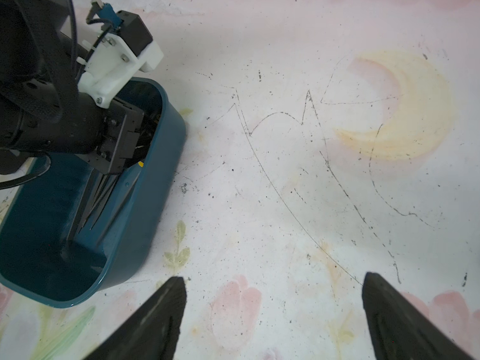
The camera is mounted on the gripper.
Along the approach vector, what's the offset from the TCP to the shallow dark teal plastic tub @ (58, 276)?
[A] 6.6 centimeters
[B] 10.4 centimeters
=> B
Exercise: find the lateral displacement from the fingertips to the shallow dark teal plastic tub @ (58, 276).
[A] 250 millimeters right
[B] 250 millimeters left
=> B
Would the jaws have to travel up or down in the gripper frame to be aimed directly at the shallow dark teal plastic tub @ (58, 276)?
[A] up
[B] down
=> B
